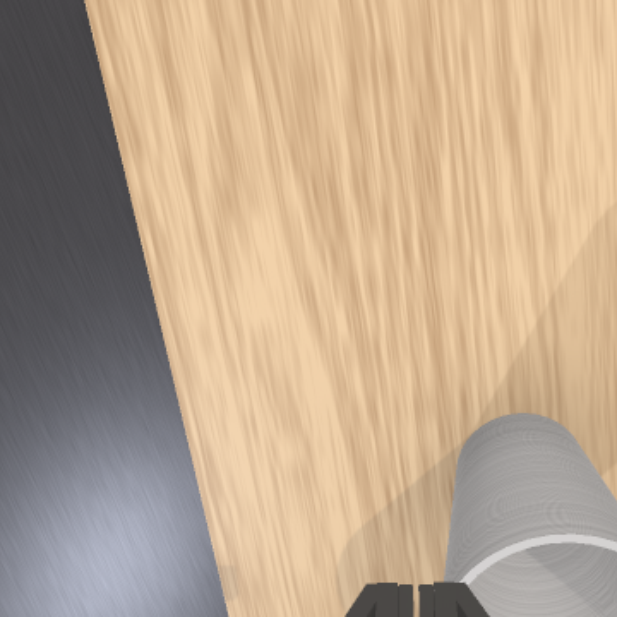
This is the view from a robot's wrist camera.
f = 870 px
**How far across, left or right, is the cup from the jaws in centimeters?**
right by 4.5

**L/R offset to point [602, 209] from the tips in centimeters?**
right by 7.5

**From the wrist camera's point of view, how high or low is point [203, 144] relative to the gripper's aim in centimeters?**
up by 2.5

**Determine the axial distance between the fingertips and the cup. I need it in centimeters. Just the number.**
14.4

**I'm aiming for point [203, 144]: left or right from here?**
left

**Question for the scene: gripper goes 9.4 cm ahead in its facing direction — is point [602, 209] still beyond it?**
Yes.

